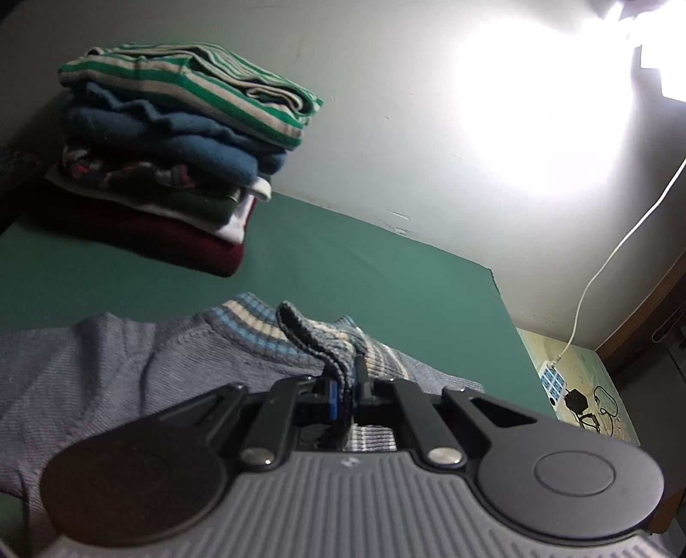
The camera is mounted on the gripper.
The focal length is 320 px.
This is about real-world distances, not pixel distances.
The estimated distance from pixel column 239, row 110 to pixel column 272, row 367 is 8.6 in.
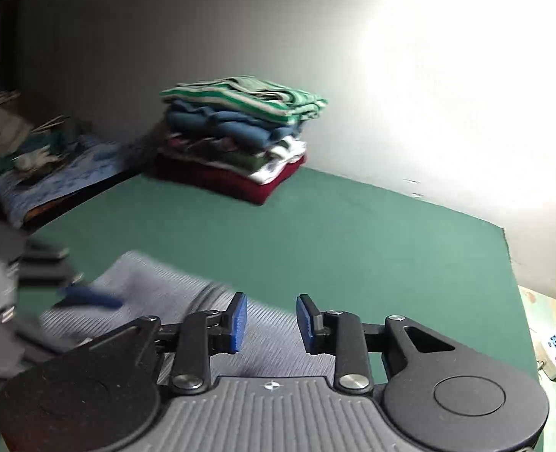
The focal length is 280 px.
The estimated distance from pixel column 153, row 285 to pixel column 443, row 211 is 22.7 in.
